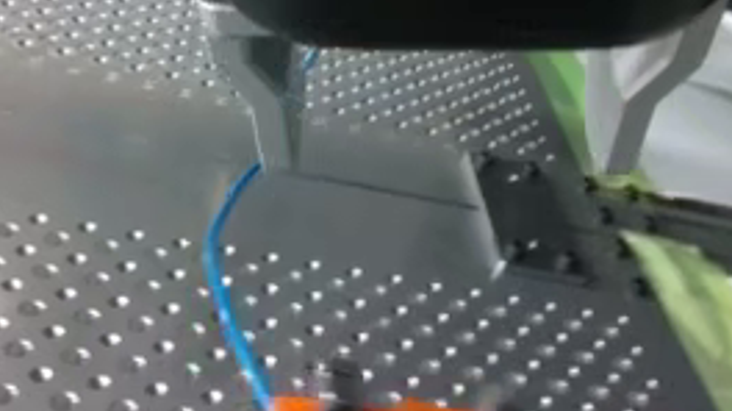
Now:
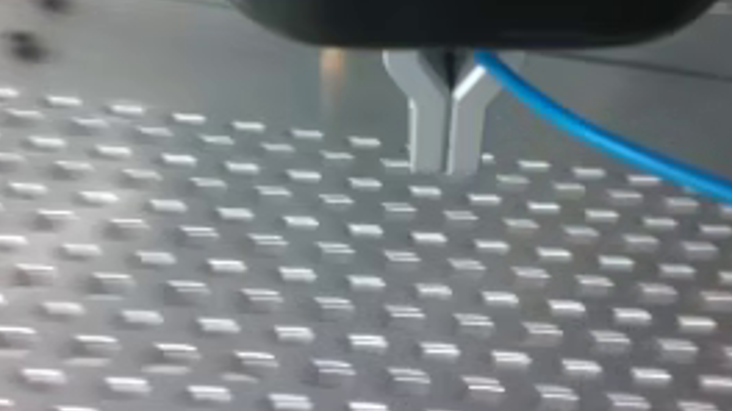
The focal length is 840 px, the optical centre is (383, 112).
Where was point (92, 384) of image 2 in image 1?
out of view
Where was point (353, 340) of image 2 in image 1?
out of view
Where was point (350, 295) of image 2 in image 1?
out of view
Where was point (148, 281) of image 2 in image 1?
out of view
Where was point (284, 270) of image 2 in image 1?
out of view
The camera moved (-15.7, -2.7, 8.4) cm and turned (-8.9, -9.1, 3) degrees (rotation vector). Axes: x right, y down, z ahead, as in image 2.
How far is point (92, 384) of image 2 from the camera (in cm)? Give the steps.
In image 1: out of view, so can't triangulate
Depth ≈ 20.9 cm
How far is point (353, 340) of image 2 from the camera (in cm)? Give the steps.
In image 1: out of view, so can't triangulate
Depth ≈ 23.1 cm
